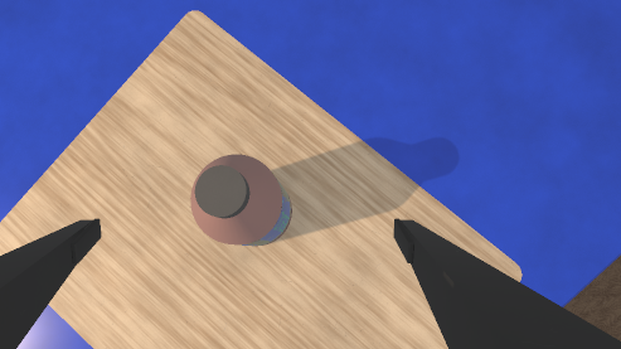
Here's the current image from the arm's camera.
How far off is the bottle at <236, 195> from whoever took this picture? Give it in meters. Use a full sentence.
The range from the camera to the bottle at <236, 195> is 0.293 meters.
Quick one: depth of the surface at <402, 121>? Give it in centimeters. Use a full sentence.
From the lens, the surface at <402, 121> is about 44.8 centimeters away.
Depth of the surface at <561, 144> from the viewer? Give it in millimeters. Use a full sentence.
The camera sees the surface at <561, 144> at a depth of 440 millimeters.
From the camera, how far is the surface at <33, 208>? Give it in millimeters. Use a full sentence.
The distance between the lens and the surface at <33, 208> is 449 millimeters.
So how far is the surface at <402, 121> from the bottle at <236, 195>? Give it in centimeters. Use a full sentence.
A string stretched from the surface at <402, 121> to the bottle at <236, 195> would measure 20.6 centimeters.
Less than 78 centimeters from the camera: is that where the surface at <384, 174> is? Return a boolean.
true
